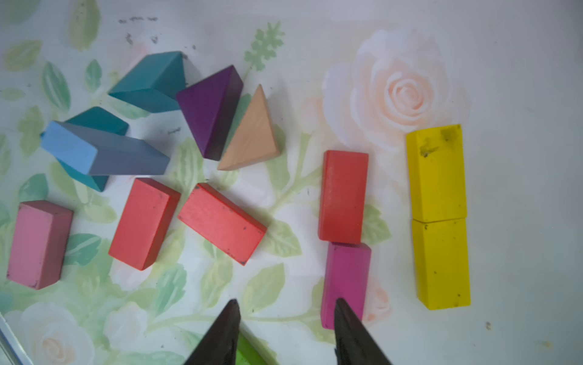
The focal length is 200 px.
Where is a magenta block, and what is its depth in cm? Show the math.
Position in the image: (346, 281)
Opposite edges: (324, 283), (366, 288)
Apparent span = sqrt((366 - 324)^2 + (288 - 283)^2) = 42 px
Physical span ≈ 3.0 cm
Depth = focal length * physical span / apparent span = 200 * 3.0 / 42 = 14.3 cm
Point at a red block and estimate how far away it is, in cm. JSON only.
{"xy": [343, 196], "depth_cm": 14.4}
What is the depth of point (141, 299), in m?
0.173
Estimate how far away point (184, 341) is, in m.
0.174
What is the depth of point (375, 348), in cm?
6.5
